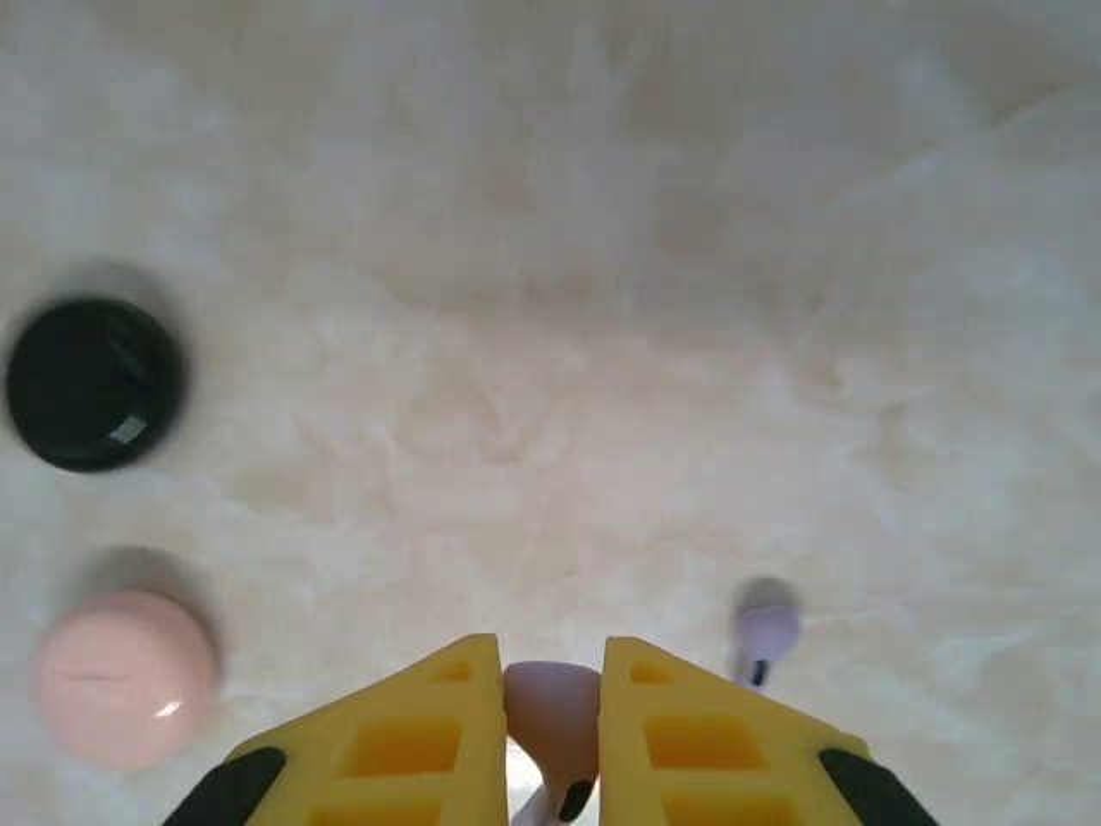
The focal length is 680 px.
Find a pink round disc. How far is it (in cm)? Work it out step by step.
Location: (128, 666)
Opposite edges: (52, 730), (202, 630)
Apparent size = sqrt((202 - 52)^2 + (730 - 630)^2) = 180 px
Physical size ≈ 4.7 cm
Depth = focal length * physical size / apparent size = 680 * 4.7 / 180 = 17.8 cm
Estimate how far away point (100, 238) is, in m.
0.194
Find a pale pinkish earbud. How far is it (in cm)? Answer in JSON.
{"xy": [553, 697], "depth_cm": 8.5}
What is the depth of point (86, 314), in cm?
17.7
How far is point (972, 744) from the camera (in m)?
0.177
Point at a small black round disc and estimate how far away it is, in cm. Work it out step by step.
Location: (93, 365)
Opposite edges: (94, 296), (94, 470)
Apparent size = 470 - 296 = 174 px
Physical size ≈ 4.7 cm
Depth = focal length * physical size / apparent size = 680 * 4.7 / 174 = 18.4 cm
